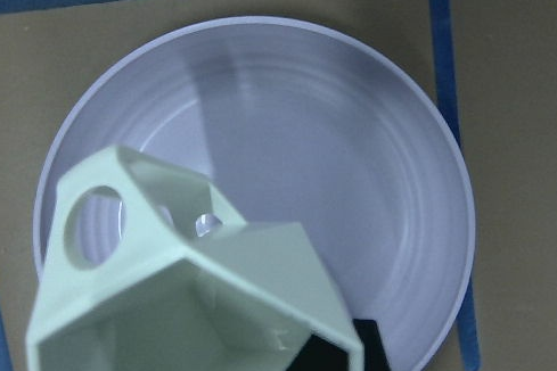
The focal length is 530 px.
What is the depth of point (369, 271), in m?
0.266
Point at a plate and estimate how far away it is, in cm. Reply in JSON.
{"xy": [309, 129], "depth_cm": 25.4}
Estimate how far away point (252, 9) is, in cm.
24.8
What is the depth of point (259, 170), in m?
0.256
